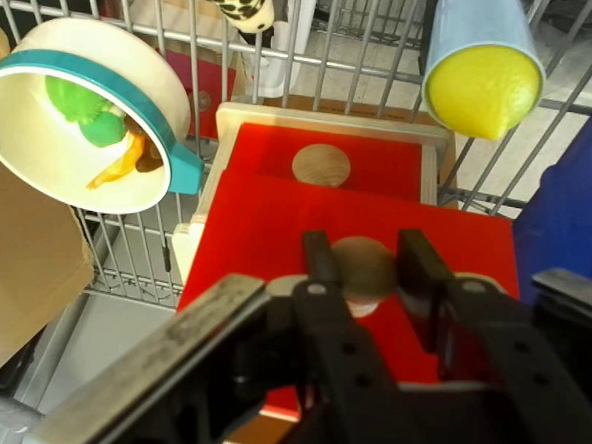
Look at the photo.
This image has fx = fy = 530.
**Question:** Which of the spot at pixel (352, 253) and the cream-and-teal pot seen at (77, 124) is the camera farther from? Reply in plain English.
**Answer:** Looks like the cream-and-teal pot seen at (77, 124).

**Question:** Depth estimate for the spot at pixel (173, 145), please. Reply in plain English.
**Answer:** The depth is 31.2 cm.

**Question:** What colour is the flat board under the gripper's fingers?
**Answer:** The board is bright red.

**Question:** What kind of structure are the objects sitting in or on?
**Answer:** They are in or on a metal wire rack or basket.

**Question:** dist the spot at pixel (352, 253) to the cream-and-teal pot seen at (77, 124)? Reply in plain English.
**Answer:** I'd say 26.6 cm.

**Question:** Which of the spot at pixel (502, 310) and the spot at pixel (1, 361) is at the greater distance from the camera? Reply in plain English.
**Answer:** I'd go with the spot at pixel (1, 361).

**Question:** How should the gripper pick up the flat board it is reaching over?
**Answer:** Grip its round wooden knob and lift gently.

